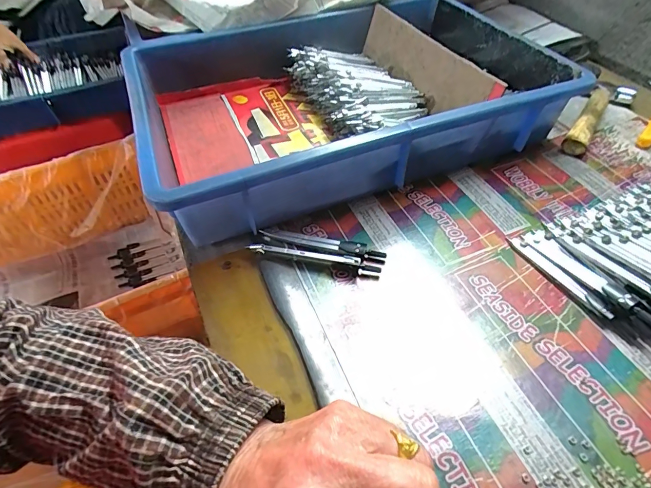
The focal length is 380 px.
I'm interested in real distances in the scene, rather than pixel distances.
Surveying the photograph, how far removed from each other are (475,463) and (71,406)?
239mm

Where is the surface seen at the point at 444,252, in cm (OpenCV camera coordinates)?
(10.5, 0.8, 33.9)

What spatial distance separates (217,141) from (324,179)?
0.607ft

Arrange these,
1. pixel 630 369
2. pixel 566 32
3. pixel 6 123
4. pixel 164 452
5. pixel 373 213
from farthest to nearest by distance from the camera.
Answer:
pixel 6 123 > pixel 566 32 > pixel 373 213 > pixel 630 369 > pixel 164 452

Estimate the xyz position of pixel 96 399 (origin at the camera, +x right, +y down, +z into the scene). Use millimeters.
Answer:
(-130, 88, 218)

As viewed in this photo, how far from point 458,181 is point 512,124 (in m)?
0.075

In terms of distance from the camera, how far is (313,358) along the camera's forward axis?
0.897 ft

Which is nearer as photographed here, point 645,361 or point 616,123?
point 645,361

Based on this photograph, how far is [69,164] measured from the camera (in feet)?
2.115

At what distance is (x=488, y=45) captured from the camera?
0.473 meters

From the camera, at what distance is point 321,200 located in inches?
14.06

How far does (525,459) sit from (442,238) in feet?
0.589

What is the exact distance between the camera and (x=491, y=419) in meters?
0.248

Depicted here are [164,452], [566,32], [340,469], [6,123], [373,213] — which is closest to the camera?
[340,469]

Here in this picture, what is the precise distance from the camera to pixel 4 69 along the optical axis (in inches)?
30.29

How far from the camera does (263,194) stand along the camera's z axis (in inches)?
12.36

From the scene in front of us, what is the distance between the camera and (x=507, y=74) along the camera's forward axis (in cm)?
45.9

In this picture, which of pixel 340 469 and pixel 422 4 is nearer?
pixel 340 469

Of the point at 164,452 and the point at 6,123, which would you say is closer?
the point at 164,452

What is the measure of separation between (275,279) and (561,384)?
221 mm

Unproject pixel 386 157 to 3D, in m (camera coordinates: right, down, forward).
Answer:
(0.054, -0.078, 0.343)

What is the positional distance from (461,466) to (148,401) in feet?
0.602

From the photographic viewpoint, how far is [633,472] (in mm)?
228
